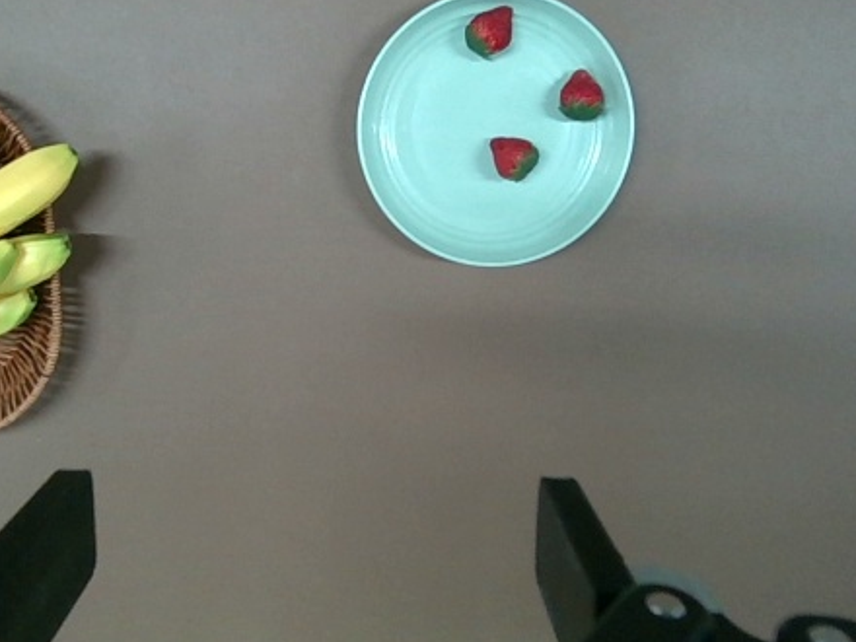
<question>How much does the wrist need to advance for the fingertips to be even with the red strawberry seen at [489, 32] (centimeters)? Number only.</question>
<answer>37.8</answer>
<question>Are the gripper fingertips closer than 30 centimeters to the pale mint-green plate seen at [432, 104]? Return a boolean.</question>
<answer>False</answer>
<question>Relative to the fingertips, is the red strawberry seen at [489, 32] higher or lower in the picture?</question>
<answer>Higher</answer>
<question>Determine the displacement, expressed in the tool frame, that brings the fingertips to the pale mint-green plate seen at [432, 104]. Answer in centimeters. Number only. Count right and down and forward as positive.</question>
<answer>[6.0, -12.3, 40.8]</answer>
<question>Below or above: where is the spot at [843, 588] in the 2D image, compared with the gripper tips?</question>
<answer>Below</answer>
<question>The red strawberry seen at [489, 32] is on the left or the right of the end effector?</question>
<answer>right</answer>
